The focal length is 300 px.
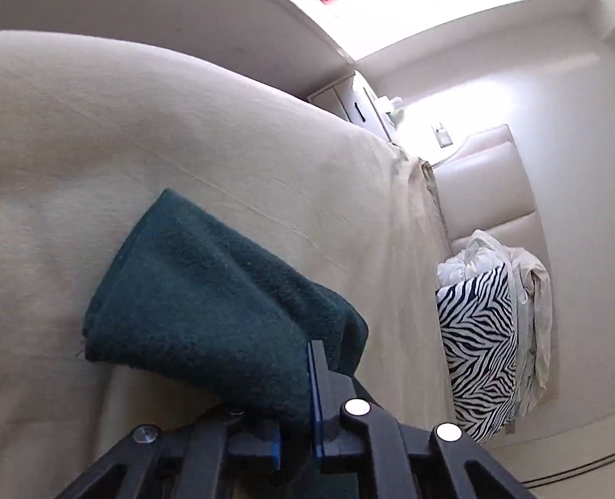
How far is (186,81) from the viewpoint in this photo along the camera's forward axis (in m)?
0.135

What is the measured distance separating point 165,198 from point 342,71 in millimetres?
1412

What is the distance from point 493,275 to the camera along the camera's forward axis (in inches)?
24.06

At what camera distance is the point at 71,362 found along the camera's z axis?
2.42 inches

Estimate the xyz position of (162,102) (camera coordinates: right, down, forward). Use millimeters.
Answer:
(-66, -70, 118)

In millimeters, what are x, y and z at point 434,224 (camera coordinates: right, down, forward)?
(428, -88, 959)

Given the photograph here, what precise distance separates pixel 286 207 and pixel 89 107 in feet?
0.407

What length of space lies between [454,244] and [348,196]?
3.977 feet

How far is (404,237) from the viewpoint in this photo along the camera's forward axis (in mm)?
447

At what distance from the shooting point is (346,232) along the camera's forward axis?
249 mm

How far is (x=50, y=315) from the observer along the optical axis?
0.199 ft

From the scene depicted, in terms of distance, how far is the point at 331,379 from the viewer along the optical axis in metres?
0.075

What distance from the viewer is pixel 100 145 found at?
0.285 ft

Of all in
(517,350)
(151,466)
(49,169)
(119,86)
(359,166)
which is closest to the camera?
(151,466)

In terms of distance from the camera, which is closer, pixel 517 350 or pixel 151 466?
pixel 151 466

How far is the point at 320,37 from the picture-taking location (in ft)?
3.112

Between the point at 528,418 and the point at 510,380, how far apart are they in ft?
4.592

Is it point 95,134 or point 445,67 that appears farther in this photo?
point 445,67

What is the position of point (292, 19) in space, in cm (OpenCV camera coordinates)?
(-3.9, -78.3, 80.6)

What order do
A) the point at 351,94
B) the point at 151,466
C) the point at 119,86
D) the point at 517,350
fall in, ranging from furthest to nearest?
the point at 351,94 > the point at 517,350 > the point at 119,86 > the point at 151,466

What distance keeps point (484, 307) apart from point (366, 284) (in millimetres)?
487

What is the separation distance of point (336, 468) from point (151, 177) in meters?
0.114

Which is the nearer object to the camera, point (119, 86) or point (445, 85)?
point (119, 86)
